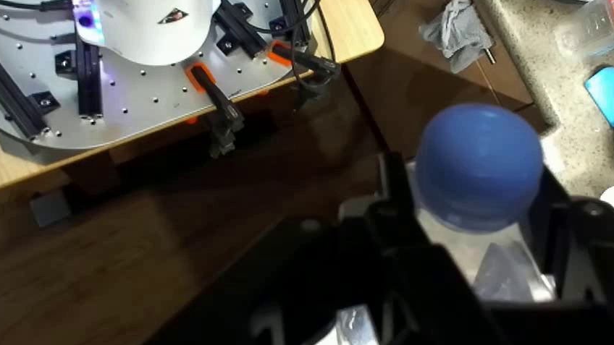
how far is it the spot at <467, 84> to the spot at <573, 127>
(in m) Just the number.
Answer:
0.28
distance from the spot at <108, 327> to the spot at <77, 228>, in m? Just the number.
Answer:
0.27
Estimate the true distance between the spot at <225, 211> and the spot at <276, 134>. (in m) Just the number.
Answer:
0.28
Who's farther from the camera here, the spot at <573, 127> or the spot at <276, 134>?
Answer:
spot at <276, 134>
